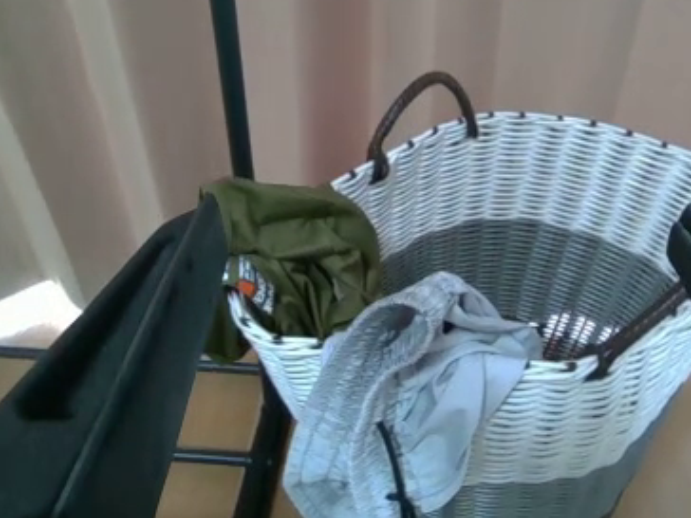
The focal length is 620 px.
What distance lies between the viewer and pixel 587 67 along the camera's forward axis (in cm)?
81.7

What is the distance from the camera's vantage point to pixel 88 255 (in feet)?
3.14

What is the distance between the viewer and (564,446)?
0.44 meters

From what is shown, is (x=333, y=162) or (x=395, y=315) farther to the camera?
(x=333, y=162)

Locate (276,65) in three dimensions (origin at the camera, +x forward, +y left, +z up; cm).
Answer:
(80.1, 8.7, 24.7)

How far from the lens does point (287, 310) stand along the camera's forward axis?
1.588ft

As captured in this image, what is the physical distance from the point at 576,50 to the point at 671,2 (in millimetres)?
128

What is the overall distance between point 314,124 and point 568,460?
559 millimetres

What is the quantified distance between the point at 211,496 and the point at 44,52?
573mm

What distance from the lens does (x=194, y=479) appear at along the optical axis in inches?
31.65

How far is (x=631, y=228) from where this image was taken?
0.69 meters

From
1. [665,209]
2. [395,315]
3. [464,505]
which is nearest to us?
[395,315]

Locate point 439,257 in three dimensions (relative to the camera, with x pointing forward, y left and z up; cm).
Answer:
(71.6, -11.0, 0.2)

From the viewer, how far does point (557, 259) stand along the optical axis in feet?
2.47

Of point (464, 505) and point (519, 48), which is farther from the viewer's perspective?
point (519, 48)

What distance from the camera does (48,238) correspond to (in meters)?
0.96

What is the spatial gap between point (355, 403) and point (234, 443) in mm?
498

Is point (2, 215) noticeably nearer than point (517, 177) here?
No

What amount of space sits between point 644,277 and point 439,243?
243mm

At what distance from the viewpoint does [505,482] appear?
47.3 cm

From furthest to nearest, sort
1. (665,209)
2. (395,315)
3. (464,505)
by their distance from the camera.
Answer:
(665,209) > (464,505) > (395,315)

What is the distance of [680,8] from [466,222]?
0.40 meters

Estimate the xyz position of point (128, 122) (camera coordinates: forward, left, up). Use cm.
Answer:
(86.2, 29.0, 18.4)
